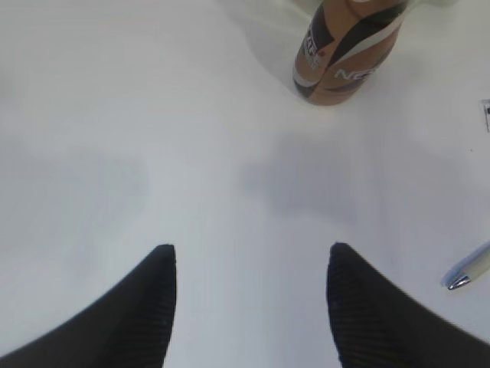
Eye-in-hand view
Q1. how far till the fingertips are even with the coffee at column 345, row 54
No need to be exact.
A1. about 15 centimetres

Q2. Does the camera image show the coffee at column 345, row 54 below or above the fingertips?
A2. above

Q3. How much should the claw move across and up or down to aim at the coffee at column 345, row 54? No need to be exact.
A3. right: 6 centimetres, up: 6 centimetres

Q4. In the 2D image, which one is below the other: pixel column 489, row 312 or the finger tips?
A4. pixel column 489, row 312

